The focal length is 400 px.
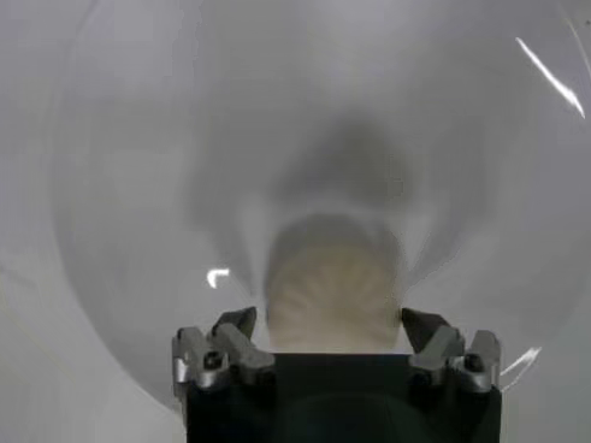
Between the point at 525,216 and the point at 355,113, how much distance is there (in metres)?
0.124

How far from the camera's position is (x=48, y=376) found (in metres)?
0.251

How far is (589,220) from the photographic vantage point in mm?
233

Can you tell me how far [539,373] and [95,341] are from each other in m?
0.290

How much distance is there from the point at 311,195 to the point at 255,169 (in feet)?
0.120

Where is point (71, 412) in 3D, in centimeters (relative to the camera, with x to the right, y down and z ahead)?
(-14.1, 12.1, 25.3)

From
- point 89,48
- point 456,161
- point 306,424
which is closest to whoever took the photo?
point 306,424

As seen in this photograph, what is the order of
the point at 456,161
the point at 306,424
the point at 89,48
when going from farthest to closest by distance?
the point at 456,161 → the point at 89,48 → the point at 306,424

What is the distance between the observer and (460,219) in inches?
9.53

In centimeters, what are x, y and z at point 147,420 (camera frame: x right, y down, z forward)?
(-9.4, 12.7, 25.4)

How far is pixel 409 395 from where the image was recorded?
0.141m

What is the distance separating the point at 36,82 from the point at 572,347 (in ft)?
1.239

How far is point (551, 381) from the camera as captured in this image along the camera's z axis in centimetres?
25.8

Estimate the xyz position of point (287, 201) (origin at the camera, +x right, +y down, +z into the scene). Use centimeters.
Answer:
(-0.5, -1.2, 24.0)

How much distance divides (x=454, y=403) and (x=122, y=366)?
0.186 meters

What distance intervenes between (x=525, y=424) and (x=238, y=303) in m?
0.211

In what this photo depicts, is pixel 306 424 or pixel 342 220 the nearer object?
pixel 306 424

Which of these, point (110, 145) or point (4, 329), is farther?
point (4, 329)

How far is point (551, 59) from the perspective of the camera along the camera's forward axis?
217 millimetres

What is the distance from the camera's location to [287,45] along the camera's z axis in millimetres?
228

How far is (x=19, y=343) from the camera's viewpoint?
9.80 inches

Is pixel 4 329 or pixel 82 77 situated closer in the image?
pixel 82 77

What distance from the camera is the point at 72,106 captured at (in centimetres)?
21.6
